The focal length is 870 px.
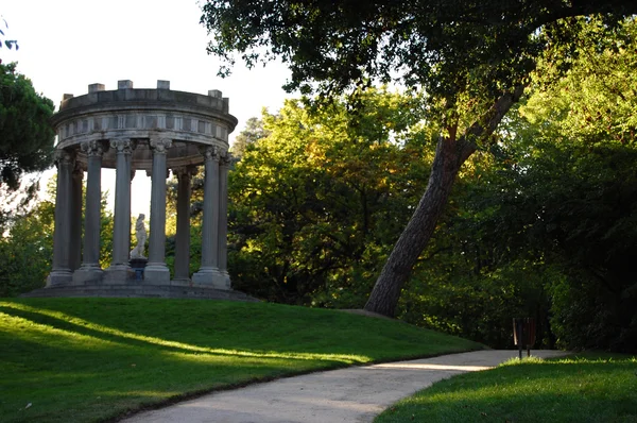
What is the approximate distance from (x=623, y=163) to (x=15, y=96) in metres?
28.1

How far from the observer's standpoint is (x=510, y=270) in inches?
1529

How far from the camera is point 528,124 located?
1858 inches

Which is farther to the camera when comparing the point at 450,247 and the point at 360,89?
the point at 450,247

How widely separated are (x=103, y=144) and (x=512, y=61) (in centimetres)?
2339

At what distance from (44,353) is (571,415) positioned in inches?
541

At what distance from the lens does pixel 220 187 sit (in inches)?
1492

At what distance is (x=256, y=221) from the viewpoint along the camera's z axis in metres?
48.2

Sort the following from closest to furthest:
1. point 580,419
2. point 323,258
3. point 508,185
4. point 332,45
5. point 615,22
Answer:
point 580,419 < point 615,22 < point 332,45 < point 508,185 < point 323,258

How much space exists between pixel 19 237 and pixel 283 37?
137ft

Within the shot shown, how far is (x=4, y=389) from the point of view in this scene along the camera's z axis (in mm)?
15516

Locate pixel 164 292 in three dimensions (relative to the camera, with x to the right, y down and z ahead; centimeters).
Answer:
(-594, 312, 3362)

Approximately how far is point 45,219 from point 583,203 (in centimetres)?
4271

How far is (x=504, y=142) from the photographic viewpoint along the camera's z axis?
4222cm

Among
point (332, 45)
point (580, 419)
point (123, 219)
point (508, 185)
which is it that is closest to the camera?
point (580, 419)

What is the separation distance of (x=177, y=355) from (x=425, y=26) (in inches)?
389

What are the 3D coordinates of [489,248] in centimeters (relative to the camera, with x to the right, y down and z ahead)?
(497, 106, 2538)

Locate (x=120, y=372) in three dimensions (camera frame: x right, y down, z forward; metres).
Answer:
(-4.00, 3.25, 17.67)

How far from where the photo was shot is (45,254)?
5244 centimetres

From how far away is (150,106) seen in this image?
35281 millimetres

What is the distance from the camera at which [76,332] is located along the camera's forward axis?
2431 cm

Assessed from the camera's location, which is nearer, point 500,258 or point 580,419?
point 580,419

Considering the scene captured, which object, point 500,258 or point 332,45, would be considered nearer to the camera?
point 332,45
